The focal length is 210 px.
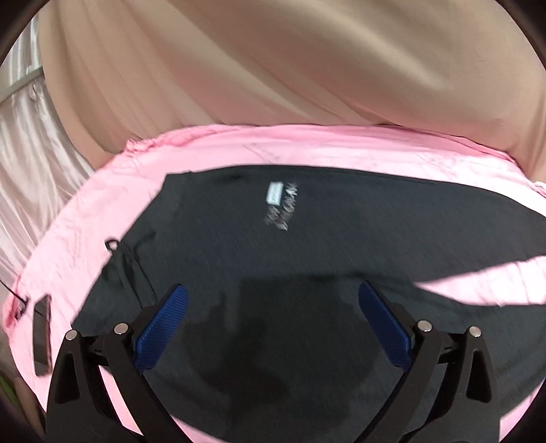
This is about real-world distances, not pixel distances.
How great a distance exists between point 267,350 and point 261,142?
14.21 inches

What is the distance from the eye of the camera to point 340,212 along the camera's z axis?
236 mm

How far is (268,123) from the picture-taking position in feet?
1.336

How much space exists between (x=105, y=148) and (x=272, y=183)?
1.928 feet

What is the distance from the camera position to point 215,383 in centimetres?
12.6

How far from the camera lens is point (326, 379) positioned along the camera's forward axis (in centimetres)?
11.8

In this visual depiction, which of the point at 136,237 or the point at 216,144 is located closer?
the point at 136,237

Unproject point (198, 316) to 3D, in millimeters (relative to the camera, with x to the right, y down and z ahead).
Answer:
(-67, 87, 170)

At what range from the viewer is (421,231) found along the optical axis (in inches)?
7.80

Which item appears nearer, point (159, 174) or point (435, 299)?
point (435, 299)

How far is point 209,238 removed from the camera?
0.237m

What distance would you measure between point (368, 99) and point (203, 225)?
341 millimetres

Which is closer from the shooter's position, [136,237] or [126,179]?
[136,237]

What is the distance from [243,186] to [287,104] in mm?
200

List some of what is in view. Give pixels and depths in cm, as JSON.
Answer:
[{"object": "white label", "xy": [275, 193], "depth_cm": 27.2}, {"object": "drawstring", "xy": [126, 262], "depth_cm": 22.0}, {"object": "beige drape", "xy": [273, 68], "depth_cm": 29.0}]

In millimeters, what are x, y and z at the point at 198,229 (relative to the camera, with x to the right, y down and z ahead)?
(-92, 9, 249)

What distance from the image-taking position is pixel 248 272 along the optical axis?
0.648 ft

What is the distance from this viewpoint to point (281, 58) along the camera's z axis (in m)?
0.267
